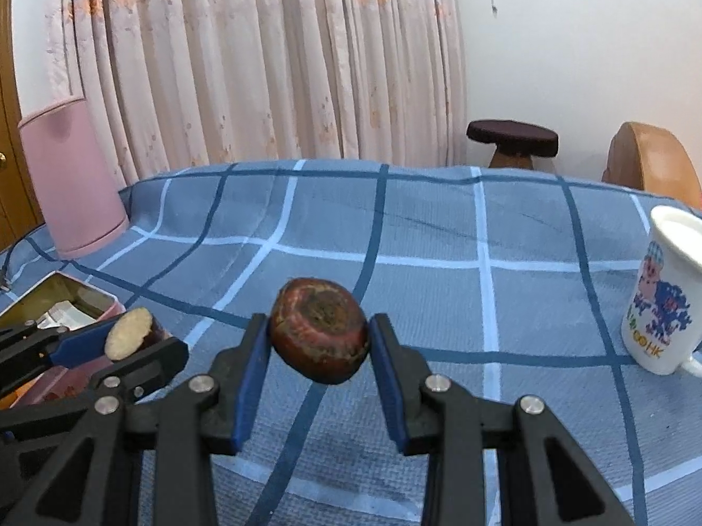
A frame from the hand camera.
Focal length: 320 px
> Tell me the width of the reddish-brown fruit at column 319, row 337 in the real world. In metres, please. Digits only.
0.039
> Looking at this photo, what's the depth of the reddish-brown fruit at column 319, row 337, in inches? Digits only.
4.0
